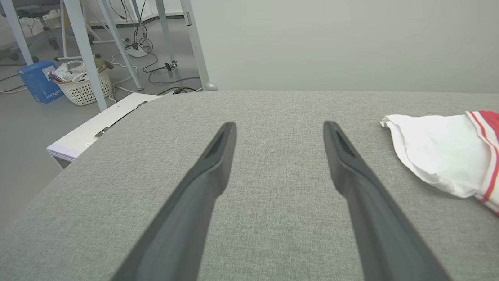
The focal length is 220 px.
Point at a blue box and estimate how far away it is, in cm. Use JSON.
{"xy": [39, 81], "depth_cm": 113.0}
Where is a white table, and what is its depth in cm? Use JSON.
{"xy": [91, 132], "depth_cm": 64.0}
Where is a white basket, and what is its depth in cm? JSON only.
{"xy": [85, 87], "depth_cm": 108.8}
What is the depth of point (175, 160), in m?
0.257
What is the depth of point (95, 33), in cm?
231.2
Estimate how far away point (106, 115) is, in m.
0.709
